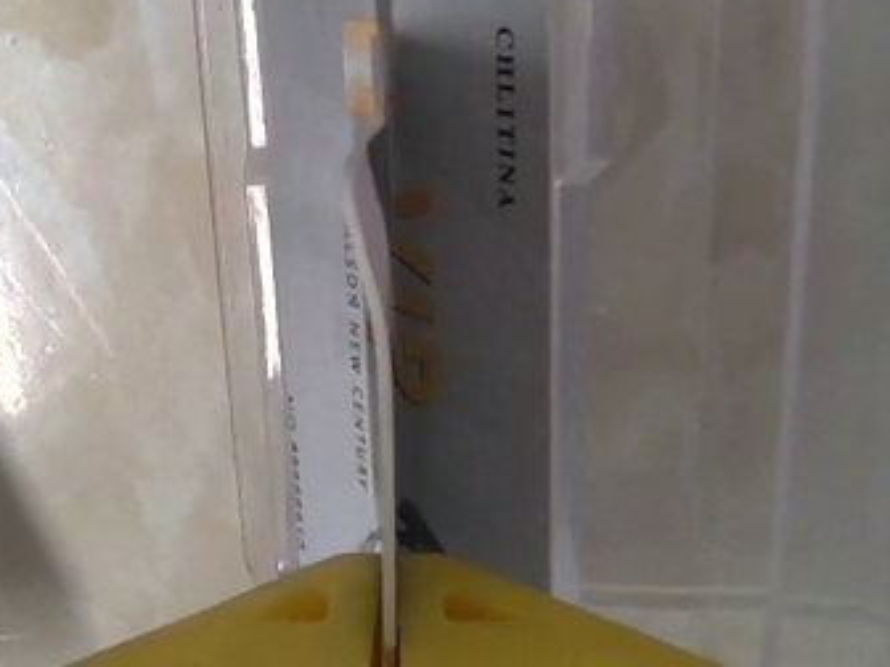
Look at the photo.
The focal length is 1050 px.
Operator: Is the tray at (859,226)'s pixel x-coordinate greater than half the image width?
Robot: Yes
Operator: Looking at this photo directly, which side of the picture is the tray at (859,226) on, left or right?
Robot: Right
